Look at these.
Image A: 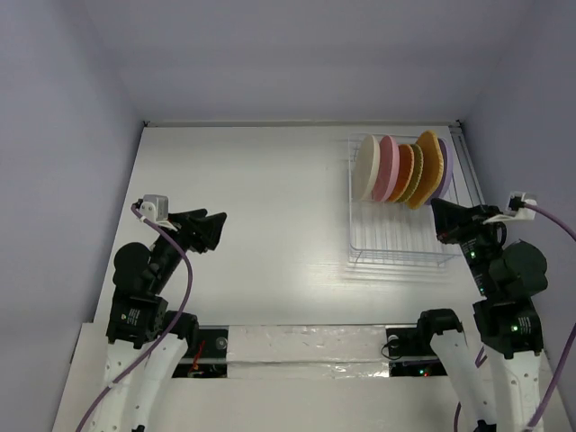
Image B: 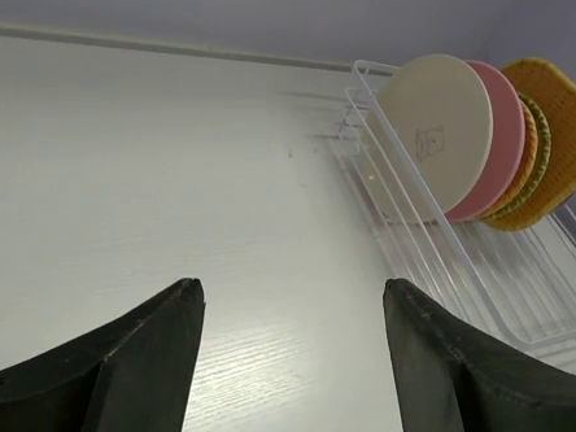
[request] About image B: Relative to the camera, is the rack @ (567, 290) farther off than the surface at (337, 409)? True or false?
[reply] true
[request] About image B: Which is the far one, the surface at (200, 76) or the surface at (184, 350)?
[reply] the surface at (200, 76)
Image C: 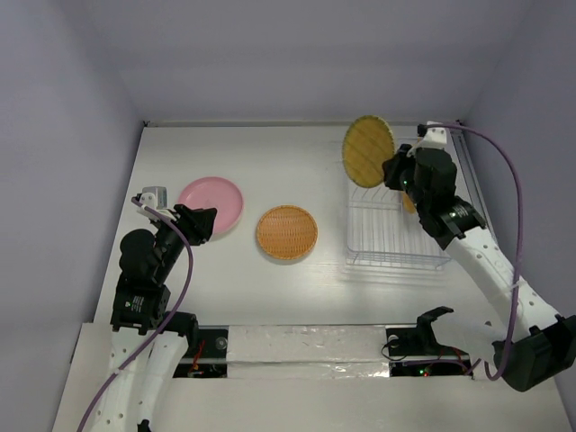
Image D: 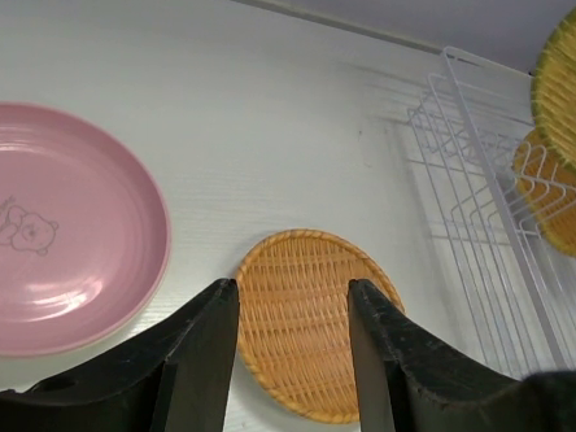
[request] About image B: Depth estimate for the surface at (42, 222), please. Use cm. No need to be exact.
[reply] 46 cm
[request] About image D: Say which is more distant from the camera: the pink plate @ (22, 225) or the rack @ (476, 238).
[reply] the rack
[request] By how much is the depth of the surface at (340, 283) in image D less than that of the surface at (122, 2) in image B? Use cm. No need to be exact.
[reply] 21 cm
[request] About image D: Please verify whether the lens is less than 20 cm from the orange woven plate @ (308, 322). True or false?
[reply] false
